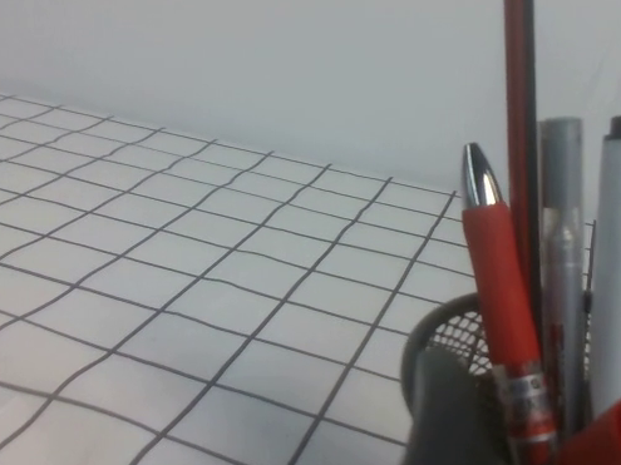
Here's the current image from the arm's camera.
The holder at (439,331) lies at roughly 0.188m from the camera.
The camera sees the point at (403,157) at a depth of 0.570m.
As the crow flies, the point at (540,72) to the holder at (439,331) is 0.367m.
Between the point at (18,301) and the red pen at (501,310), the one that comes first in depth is the red pen at (501,310).
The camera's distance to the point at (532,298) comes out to 0.187m.
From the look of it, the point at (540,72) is 0.509m from the camera.
